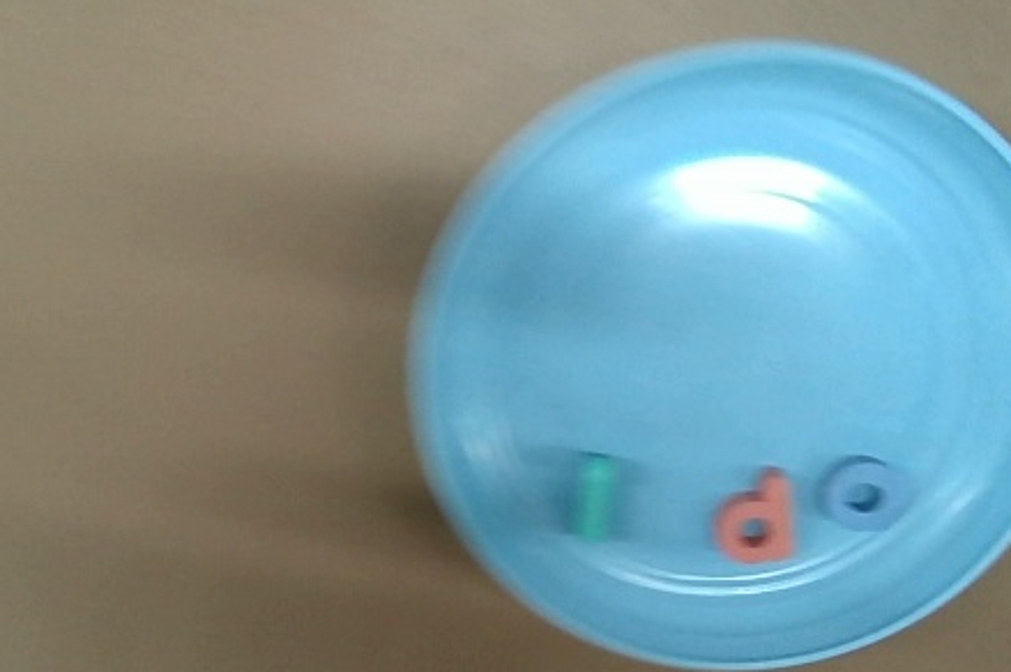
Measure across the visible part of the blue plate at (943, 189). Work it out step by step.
Real size ≈ 20.1 cm
Edge pixels: (748, 44), (748, 668)
Size in pixels = 668 − 44 = 624 px
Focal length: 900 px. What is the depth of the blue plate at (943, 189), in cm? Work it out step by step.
Depth = focal length × real size ÷ size in pixels = 900 × 20.1 ÷ 624 = 29.0 cm
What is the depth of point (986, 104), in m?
0.27
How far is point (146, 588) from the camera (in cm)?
35.2
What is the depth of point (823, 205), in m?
0.28
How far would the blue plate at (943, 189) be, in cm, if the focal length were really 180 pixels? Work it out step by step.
Depth = focal length × real size ÷ size in pixels = 180 × 20.1 ÷ 624 = 5.8 cm
